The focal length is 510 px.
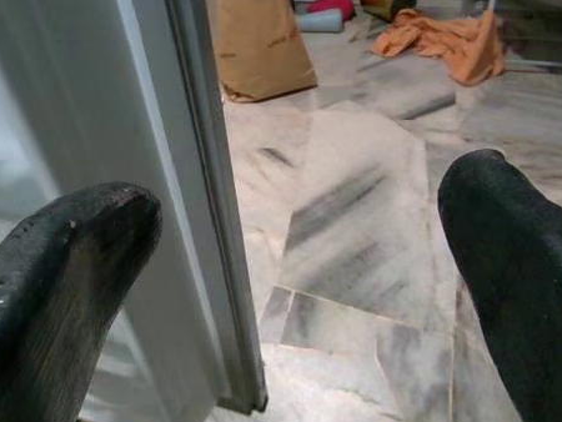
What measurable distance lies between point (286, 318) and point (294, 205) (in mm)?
309

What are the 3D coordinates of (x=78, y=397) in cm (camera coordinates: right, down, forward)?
(-3.1, 2.8, 7.7)

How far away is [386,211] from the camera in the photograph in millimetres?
1194

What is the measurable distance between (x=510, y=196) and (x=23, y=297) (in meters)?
0.073

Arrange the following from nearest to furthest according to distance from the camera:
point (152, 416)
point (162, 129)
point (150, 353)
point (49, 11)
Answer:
point (49, 11), point (162, 129), point (150, 353), point (152, 416)

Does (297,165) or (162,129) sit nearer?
(162,129)

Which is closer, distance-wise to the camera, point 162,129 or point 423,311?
point 162,129

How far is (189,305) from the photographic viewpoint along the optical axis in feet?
1.562

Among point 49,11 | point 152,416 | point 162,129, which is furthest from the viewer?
point 152,416

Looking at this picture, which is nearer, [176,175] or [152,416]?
[176,175]

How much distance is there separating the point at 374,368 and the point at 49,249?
0.922 meters

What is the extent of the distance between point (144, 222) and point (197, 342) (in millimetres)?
438

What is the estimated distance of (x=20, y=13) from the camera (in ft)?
0.776

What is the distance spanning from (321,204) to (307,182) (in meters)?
0.081

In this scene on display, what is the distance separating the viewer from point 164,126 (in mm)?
339

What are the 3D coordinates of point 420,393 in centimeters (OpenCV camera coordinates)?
(23.6, 31.0, 89.7)

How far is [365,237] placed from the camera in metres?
1.137

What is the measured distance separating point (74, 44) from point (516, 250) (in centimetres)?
26.3

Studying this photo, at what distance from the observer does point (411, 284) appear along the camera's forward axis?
1050 millimetres

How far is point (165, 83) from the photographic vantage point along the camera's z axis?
1.049 feet

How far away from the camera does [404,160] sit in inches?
51.99

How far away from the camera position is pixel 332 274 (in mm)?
1070

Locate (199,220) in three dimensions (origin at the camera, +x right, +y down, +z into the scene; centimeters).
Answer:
(-6.6, 0.7, 40.3)
